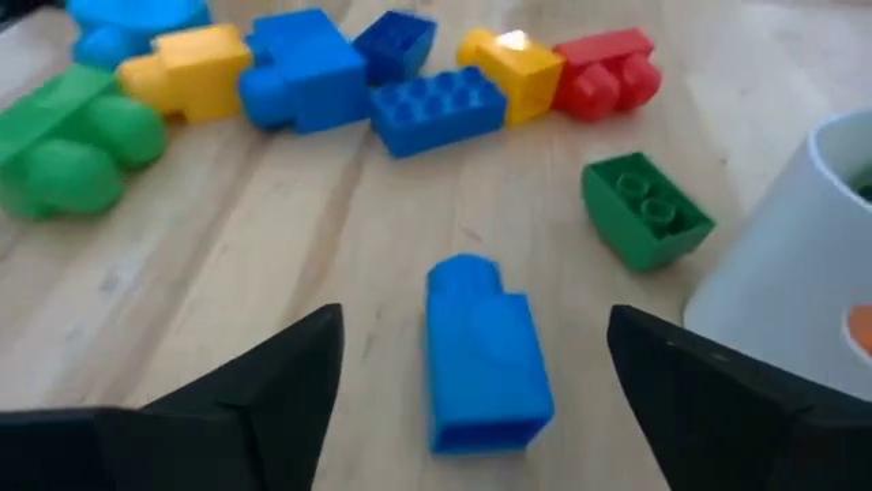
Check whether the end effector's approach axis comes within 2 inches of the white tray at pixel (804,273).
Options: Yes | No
No

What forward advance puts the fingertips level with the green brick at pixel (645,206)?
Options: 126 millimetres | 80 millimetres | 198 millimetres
80 millimetres

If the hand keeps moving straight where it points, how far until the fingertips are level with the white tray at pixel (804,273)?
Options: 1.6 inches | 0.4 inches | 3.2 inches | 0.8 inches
0.4 inches

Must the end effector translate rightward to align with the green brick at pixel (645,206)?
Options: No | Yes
Yes

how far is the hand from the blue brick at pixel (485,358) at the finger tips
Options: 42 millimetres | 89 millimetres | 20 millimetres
20 millimetres

